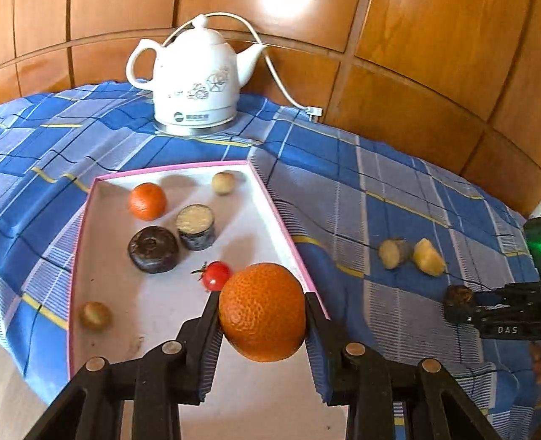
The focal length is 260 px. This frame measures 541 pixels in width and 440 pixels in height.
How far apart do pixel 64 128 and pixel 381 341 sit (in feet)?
2.030

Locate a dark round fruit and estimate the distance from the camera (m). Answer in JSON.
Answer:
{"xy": [153, 249], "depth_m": 0.199}

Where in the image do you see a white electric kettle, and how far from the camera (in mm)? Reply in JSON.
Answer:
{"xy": [194, 76], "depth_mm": 329}

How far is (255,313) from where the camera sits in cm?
9.0

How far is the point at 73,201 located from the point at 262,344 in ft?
0.960

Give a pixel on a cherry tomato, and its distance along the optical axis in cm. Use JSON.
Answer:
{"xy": [216, 275], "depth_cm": 19.5}

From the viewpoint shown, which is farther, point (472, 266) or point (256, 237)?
point (472, 266)

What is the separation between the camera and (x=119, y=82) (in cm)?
54.6

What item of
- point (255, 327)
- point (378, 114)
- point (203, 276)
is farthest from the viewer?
point (378, 114)

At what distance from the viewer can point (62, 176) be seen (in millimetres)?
253

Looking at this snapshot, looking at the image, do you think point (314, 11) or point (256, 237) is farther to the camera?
point (314, 11)

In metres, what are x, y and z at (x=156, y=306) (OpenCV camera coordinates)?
(-0.093, 0.070, 0.187)

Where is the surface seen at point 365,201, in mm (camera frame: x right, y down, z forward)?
(135, -27, 353)

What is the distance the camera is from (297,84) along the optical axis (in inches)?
19.76

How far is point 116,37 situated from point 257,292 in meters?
0.726

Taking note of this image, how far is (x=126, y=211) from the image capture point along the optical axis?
25.0 centimetres

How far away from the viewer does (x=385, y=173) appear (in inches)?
16.82

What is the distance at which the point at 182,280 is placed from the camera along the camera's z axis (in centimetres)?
20.9

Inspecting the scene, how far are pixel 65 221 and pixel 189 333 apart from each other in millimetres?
255

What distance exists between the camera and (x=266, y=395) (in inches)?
6.10
